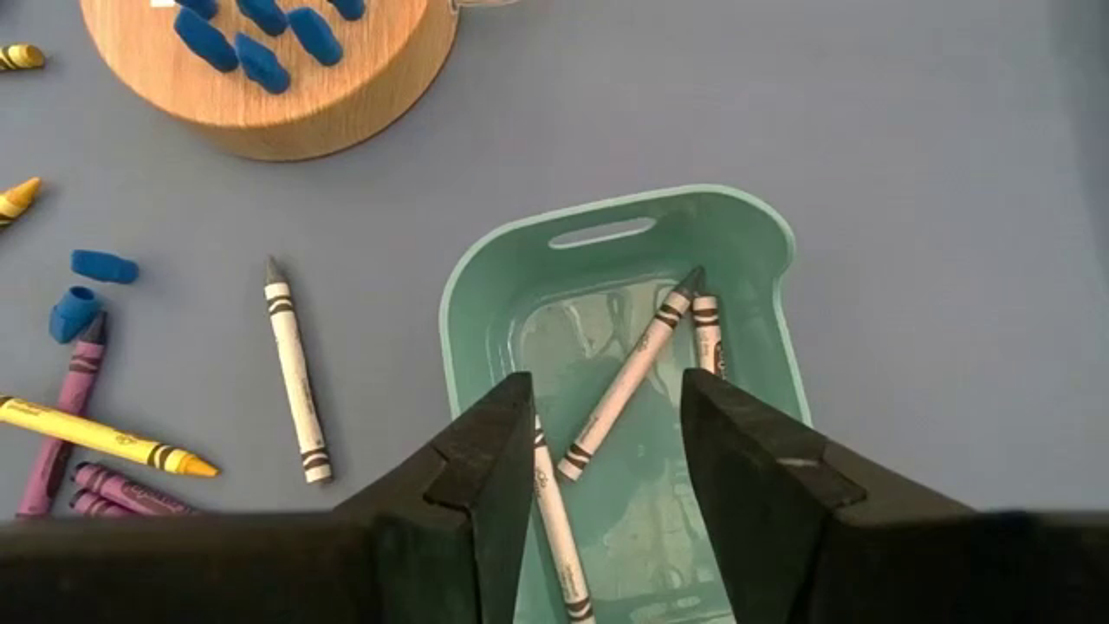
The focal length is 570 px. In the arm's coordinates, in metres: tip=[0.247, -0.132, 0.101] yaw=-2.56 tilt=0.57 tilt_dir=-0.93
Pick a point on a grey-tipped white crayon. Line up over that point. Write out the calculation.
Grey-tipped white crayon: at (279, 295)
Going straight down, the gripper lands at: (593, 418)
Gap right in the picture: about -0.122 m
Gap up in the picture: about 0.046 m
Picture right, in the arm's axes = (cos(yaw), sin(yaw)) = (cos(-2.56), sin(-2.56)) = (-0.836, -0.549)
Picture up, in the arm's axes = (-sin(yaw), cos(yaw)) = (0.549, -0.836)
Move = gap right * picture right + gap up * picture up = -0.122 * (-0.836, -0.549) + 0.046 * (0.549, -0.836) = (0.127, 0.029) m
Goal = tip + move = (0.247, -0.132) + (0.127, 0.029) = (0.374, -0.103) m
Length of the move = sqrt(0.127^2 + 0.029^2) = 0.130 m
Lined up to begin with (within 0.02 m)? 0.130 >= 0.02, so no
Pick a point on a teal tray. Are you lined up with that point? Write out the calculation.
Teal tray: at (560, 283)
Going straight down, the gripper lands at: (593, 418)
Gap right in the picture: about -0.013 m
Gap up in the picture: about 0.050 m
Picture right, in the arm's axes = (cos(yaw), sin(yaw)) = (cos(-2.56), sin(-2.56)) = (-0.836, -0.549)
Picture up, in the arm's axes = (-sin(yaw), cos(yaw)) = (0.549, -0.836)
Move = gap right * picture right + gap up * picture up = -0.013 * (-0.836, -0.549) + 0.050 * (0.549, -0.836) = (0.038, -0.035) m
Goal = tip + move = (0.247, -0.132) + (0.038, -0.035) = (0.285, -0.167) m
Length of the move = sqrt(0.038^2 + (-0.035)^2) = 0.052 m
Lined up (within 0.02 m)? 0.052 >= 0.02, so no
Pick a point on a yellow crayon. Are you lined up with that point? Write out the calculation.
Yellow crayon: at (97, 432)
Going straight down, the gripper lands at: (593, 418)
Gap right in the picture: about -0.184 m
Gap up in the picture: about -0.006 m
Picture right, in the arm's axes = (cos(yaw), sin(yaw)) = (cos(-2.56), sin(-2.56)) = (-0.836, -0.549)
Picture up, in the arm's axes = (-sin(yaw), cos(yaw)) = (0.549, -0.836)
Move = gap right * picture right + gap up * picture up = -0.184 * (-0.836, -0.549) + (-0.006) * (0.549, -0.836) = (0.151, 0.106) m
Goal = tip + move = (0.247, -0.132) + (0.151, 0.106) = (0.398, -0.026) m
Length of the move = sqrt(0.151^2 + 0.106^2) = 0.184 m
Lined up (within 0.02 m)? 0.184 >= 0.02, so no
